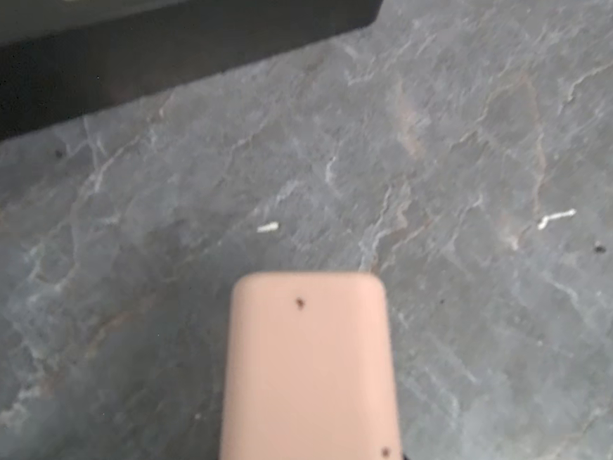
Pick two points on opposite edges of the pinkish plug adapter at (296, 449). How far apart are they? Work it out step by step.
Actual span: about 2.6 cm
Edge pixels: (219, 449), (401, 449)
Span in pixels = 401 - 219 = 182 px
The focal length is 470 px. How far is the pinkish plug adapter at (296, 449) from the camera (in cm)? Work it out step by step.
Depth = focal length * actual span / span in pixels = 470 * 2.6 / 182 = 6.7 cm
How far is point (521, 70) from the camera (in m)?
0.167
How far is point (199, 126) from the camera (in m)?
0.133
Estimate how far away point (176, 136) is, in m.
0.131
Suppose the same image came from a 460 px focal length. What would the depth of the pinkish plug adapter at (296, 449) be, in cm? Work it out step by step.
Depth = focal length * actual span / span in pixels = 460 * 2.6 / 182 = 6.6 cm
